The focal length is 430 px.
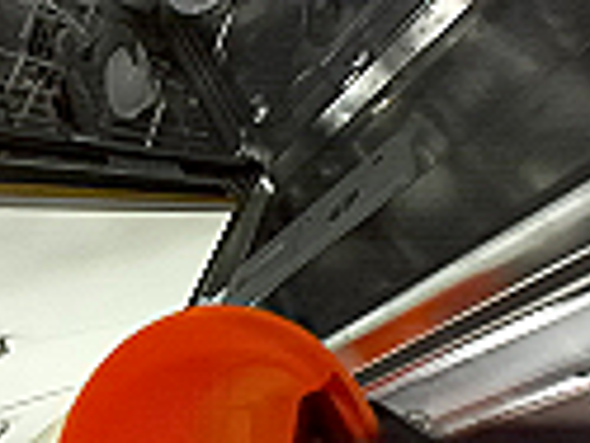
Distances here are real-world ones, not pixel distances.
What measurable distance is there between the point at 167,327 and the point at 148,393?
0.082ft

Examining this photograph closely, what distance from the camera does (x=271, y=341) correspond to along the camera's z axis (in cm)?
12.7

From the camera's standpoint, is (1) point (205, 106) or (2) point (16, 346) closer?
(2) point (16, 346)

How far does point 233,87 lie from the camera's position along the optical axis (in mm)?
928

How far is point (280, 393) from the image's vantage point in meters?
0.14

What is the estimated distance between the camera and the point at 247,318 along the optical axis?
0.12 m

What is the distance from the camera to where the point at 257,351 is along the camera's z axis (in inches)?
5.23

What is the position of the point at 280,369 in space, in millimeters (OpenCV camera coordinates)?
(-5, 47, 136)

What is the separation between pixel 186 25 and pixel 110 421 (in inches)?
31.91

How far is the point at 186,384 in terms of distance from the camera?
141mm

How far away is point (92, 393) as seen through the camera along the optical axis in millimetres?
129

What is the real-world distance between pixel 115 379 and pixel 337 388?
72mm

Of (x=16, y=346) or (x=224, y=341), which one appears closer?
(x=224, y=341)

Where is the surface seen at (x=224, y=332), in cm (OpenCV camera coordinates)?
(-2.2, 3.4, 12.9)

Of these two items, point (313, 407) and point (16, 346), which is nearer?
point (313, 407)

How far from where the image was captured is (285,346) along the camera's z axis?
0.407 ft

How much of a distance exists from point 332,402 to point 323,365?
0.040ft
